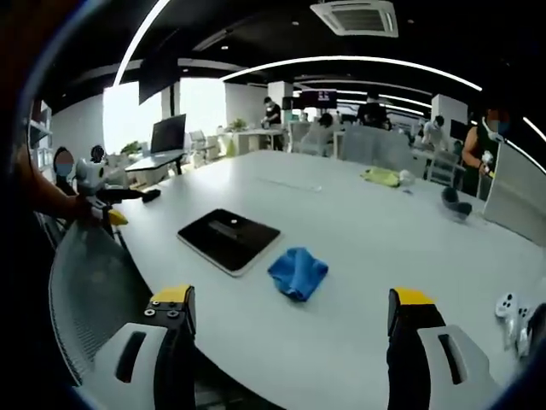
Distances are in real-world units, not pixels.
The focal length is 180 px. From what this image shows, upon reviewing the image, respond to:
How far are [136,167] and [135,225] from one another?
56.3cm

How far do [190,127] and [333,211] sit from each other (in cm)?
547.9

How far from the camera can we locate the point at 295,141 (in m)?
2.33

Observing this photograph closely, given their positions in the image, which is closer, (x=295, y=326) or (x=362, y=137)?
(x=295, y=326)

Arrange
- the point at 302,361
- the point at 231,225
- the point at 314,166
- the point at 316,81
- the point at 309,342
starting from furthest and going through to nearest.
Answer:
the point at 316,81, the point at 314,166, the point at 231,225, the point at 309,342, the point at 302,361

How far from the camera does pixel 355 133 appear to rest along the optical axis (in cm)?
110.6

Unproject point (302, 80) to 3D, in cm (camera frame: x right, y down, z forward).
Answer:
(67.7, -477.3, 547.8)

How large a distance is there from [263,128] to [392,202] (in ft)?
16.45

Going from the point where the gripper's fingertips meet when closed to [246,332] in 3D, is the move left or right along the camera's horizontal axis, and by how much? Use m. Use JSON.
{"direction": "left", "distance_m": 0.064}

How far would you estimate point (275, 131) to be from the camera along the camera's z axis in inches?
163.05

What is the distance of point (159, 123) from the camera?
89.1 centimetres

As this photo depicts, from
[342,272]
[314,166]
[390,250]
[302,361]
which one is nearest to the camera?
[302,361]

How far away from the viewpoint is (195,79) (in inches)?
159.15

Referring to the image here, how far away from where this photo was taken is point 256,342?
0.631 feet

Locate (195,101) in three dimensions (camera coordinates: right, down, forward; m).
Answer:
(-2.726, -3.308, 4.340)

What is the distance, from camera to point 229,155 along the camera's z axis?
14.349 ft

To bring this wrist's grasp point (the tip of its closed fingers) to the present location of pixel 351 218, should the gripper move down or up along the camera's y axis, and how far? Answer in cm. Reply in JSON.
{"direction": "up", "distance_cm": 2.8}

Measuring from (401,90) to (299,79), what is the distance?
3663 millimetres

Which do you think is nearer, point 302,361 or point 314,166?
point 302,361

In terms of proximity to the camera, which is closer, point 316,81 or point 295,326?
point 295,326

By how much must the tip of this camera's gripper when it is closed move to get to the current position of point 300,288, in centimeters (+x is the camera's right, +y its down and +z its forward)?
(1.3, 6.3, 12.0)

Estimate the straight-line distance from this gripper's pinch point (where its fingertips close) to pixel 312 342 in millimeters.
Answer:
144

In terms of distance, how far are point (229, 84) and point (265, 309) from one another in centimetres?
680.9

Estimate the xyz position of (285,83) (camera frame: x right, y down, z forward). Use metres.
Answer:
(0.042, -4.819, 5.722)

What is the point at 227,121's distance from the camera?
538.2 centimetres

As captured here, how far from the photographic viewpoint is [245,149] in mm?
4332

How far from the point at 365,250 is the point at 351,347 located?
0.22 meters
